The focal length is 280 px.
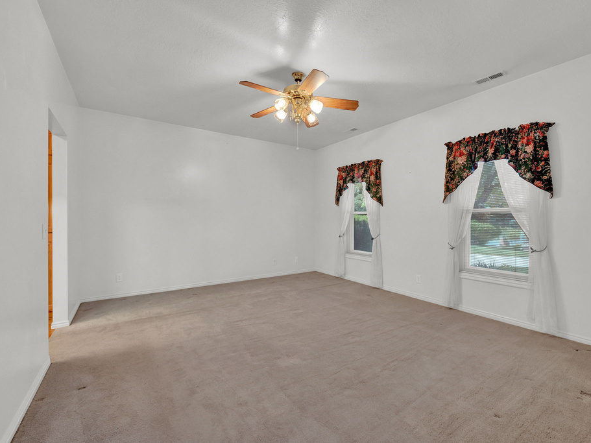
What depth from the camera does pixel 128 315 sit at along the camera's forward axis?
12.1ft

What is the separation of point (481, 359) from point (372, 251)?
8.68ft

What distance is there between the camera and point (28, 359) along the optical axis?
77.9 inches

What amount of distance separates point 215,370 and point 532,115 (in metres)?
4.14

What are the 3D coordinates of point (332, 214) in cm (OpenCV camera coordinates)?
(81, -15, 608)

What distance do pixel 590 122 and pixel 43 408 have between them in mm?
5078

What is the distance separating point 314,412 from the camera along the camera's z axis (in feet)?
5.94

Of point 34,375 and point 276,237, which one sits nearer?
point 34,375

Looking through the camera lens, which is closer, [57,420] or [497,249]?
[57,420]

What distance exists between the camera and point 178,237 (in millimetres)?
4966

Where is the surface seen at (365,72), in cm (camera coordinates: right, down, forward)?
(77, -162, 305)

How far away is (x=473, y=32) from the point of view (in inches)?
93.6

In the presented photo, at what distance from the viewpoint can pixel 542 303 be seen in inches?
113

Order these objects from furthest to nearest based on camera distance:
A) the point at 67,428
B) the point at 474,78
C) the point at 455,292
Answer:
the point at 455,292, the point at 474,78, the point at 67,428

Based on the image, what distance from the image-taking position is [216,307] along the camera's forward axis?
396cm

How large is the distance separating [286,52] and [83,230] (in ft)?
12.4

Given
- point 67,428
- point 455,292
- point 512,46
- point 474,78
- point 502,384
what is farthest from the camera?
point 455,292

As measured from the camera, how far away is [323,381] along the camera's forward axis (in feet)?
7.07

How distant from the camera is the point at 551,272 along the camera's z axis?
2862mm

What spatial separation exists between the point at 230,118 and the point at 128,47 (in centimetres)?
189

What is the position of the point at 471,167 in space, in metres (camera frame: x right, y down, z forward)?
(2.28, -0.71, 3.57)

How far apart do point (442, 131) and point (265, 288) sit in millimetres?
3722

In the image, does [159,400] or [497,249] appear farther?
[497,249]
